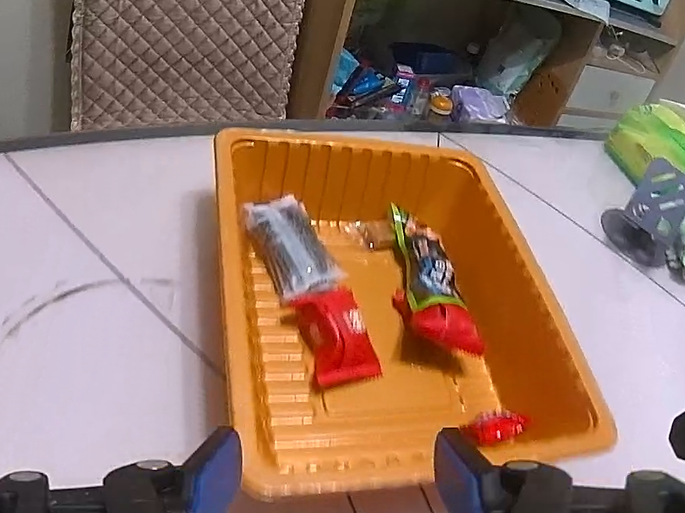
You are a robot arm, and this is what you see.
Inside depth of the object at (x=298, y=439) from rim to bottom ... 6.5 centimetres
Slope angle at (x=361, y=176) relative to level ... 76 degrees
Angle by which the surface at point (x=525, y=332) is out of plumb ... 13 degrees
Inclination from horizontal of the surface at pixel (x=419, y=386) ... 0 degrees
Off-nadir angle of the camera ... 47 degrees
